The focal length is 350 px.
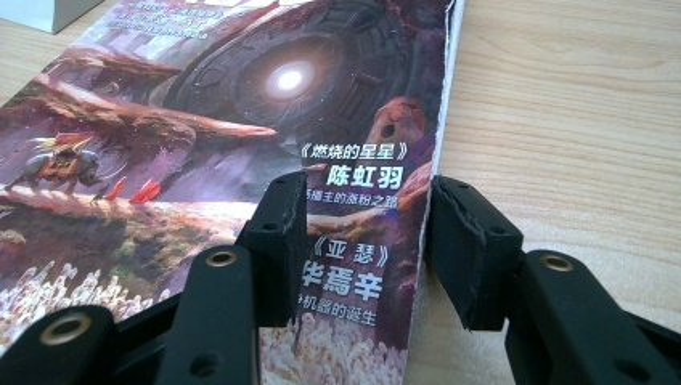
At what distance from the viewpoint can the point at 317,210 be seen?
0.10m

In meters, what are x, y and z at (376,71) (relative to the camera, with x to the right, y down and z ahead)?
(0.014, -0.047, 0.133)

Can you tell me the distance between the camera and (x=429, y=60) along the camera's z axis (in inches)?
4.94

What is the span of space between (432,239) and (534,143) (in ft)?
0.22

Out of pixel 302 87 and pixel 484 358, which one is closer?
pixel 484 358

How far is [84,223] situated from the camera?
0.370ft

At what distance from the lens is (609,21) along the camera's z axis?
0.16 meters

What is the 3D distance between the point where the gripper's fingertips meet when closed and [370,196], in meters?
0.01

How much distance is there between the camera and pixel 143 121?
14.4 cm

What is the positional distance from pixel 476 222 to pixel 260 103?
100mm

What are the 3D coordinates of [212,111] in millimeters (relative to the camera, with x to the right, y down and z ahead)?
(-52, -34, 143)

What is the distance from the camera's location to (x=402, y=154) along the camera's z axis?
0.10m

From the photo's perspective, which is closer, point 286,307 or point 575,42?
point 286,307

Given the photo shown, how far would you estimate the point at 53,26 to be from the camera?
7.46 inches

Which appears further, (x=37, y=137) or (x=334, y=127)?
(x=37, y=137)

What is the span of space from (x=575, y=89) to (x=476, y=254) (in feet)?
0.37

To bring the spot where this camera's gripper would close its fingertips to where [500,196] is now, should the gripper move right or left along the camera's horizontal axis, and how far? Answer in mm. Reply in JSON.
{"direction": "right", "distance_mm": 47}

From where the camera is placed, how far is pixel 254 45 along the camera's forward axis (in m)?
0.17

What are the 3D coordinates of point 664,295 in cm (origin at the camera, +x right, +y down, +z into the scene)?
(9.4, 3.0, 10.1)

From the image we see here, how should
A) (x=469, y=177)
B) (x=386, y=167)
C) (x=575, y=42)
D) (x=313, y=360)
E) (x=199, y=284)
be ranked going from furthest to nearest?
(x=575, y=42), (x=469, y=177), (x=386, y=167), (x=313, y=360), (x=199, y=284)

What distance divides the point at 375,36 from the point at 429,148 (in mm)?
72

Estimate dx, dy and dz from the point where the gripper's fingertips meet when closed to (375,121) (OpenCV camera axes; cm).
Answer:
(0.3, -3.3, 0.5)

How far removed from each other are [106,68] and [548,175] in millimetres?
202

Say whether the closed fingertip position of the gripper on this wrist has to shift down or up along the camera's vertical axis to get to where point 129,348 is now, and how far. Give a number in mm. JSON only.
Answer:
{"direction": "down", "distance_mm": 20}

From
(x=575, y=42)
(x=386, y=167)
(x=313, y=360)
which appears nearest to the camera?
(x=313, y=360)

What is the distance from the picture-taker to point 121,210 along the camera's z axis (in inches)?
4.50

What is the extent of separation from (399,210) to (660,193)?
3.73 inches
